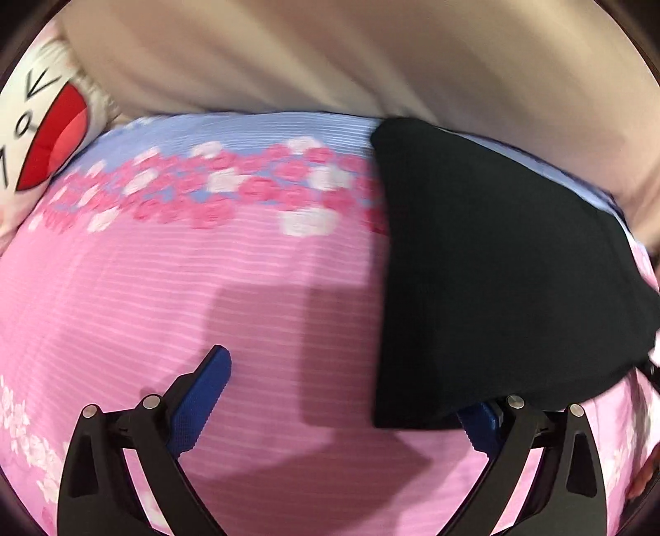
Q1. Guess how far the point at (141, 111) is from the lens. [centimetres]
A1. 25.8 centimetres

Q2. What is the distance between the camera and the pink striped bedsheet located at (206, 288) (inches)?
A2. 5.4 inches

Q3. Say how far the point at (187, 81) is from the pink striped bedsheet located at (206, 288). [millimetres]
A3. 289 millimetres

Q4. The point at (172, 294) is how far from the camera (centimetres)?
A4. 13.4 centimetres

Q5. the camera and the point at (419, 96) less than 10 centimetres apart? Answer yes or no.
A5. no

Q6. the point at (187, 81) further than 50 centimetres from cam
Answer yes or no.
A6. no

